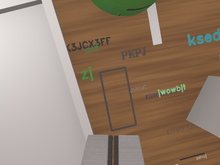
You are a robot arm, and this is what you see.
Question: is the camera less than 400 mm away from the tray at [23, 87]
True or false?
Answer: true

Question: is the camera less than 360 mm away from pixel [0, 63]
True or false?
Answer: true

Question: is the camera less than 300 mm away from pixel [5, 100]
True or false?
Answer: true

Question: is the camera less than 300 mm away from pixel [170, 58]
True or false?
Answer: true

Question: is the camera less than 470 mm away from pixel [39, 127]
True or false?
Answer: true

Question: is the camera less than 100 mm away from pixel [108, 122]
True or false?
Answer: false

